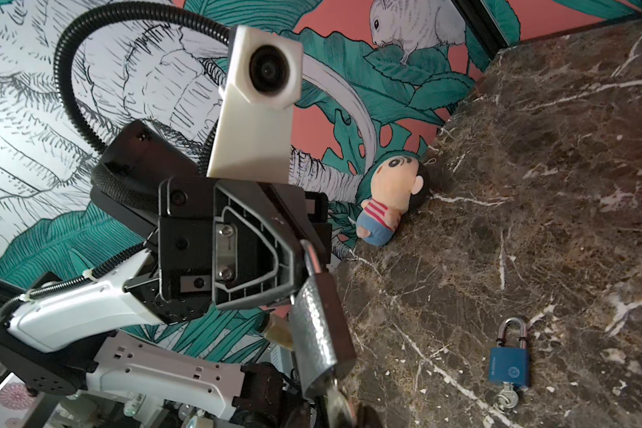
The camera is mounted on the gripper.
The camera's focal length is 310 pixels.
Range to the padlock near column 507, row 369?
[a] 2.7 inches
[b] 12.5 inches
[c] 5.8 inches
[b]
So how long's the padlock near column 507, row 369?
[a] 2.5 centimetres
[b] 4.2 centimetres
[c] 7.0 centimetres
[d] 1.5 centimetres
[c]
